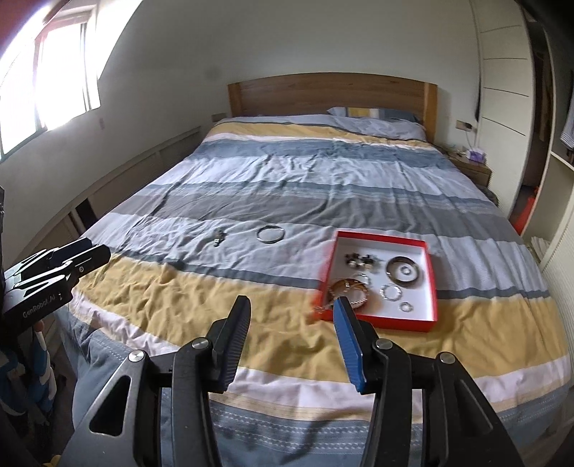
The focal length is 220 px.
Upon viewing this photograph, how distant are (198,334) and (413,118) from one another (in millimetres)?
1946

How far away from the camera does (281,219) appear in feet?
1.971

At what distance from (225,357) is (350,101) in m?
1.959

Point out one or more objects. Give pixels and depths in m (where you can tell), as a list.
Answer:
- silver bangle [271,234]
- red tray [377,322]
- low panelled wall [126,180]: 1.295 m
- dark bangle [404,270]

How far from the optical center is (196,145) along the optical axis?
2.062 meters

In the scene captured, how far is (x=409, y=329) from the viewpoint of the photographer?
31.3cm

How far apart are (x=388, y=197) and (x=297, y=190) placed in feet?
0.999

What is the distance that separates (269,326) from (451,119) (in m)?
2.175

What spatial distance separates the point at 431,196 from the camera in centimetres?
65.5

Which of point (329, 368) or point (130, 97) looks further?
point (130, 97)

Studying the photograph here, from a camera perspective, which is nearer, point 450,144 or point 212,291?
point 212,291

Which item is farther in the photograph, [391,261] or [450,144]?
[450,144]

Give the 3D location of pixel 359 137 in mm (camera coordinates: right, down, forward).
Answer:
(455, -725, 1320)

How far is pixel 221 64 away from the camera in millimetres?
1512

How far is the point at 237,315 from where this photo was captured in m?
0.097

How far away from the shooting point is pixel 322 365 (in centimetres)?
29.7

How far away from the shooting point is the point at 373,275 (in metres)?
0.424

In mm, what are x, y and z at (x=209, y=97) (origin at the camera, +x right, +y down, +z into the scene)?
(-839, -1496, 1763)
